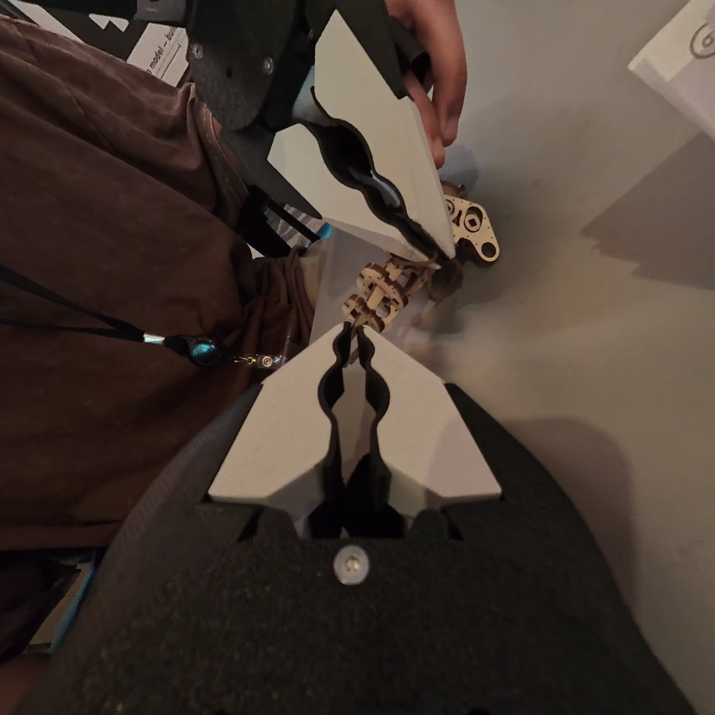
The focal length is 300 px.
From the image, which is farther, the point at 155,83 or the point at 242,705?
the point at 155,83

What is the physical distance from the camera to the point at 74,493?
26.6 cm

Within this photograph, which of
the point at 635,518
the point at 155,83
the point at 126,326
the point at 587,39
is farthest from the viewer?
the point at 155,83

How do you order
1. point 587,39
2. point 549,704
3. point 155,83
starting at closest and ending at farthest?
point 549,704 < point 587,39 < point 155,83

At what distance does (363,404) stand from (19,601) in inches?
14.04

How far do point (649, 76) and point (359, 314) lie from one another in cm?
11.6

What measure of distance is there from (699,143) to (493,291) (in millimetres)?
83

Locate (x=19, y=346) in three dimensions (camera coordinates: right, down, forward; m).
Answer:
(-0.275, -0.009, 0.244)

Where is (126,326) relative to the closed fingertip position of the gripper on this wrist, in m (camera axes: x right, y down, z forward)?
(-0.224, -0.015, 0.139)

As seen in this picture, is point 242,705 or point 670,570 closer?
point 242,705

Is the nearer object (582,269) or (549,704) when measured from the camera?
(549,704)

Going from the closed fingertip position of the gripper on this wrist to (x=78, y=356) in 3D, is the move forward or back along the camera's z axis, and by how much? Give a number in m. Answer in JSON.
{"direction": "forward", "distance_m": 0.114}

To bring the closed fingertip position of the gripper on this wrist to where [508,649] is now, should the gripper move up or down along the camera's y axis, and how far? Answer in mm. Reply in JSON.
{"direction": "down", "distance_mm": 55}

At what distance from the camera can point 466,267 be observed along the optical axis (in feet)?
0.547

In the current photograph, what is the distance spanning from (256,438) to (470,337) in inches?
4.42

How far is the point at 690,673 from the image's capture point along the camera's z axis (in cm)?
6.9

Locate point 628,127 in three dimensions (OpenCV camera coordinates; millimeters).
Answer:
(118, -100, 130)

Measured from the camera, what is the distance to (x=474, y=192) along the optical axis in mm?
186

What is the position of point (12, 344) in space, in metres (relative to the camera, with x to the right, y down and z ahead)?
(-0.277, -0.011, 0.241)

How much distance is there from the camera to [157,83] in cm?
35.2

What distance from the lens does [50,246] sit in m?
0.260

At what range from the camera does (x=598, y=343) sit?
0.108 meters

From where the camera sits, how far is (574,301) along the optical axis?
0.392 feet

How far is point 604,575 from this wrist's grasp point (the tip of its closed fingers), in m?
0.122

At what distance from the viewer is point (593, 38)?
16.5 centimetres

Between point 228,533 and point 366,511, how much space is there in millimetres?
107

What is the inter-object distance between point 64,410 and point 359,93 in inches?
12.78
